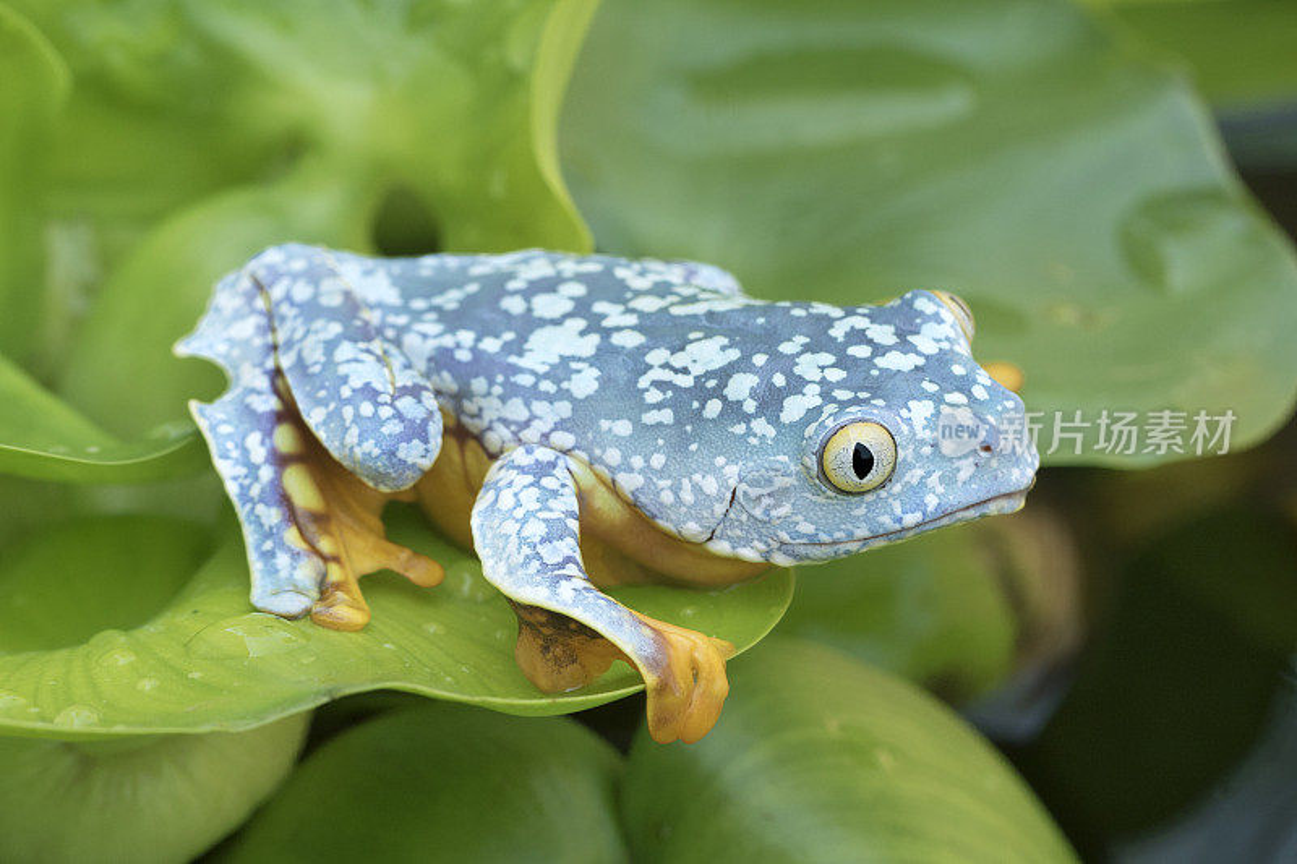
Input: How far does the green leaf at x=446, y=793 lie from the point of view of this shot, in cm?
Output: 12.6
